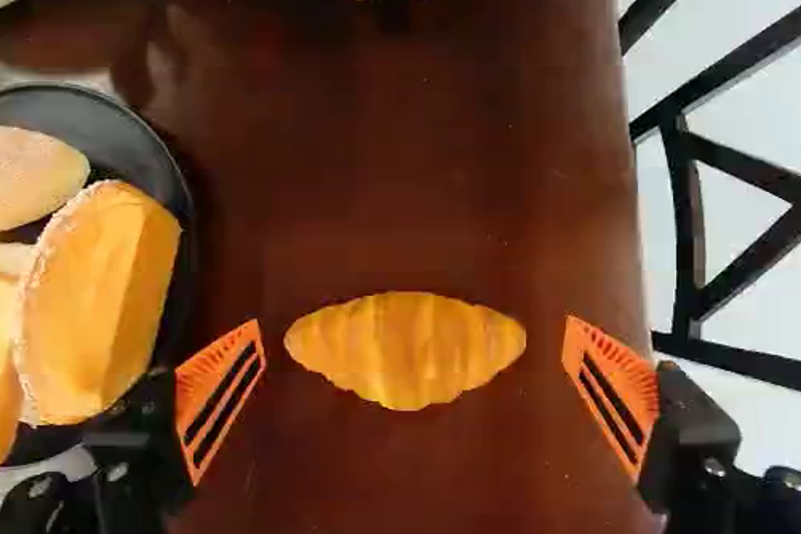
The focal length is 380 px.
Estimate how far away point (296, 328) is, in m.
0.231
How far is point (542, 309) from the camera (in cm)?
25.7
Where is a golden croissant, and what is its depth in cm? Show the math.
Position in the image: (406, 350)
Edges: (288, 351), (523, 351)
Span in pixels = 523 − 288 = 235 px
Real span ≈ 14.1 cm
Depth = focal length × real span ÷ span in pixels = 380 × 14.1 ÷ 235 = 22.8 cm
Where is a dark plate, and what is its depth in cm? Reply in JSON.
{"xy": [119, 143], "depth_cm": 27.0}
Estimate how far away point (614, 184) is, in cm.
26.9
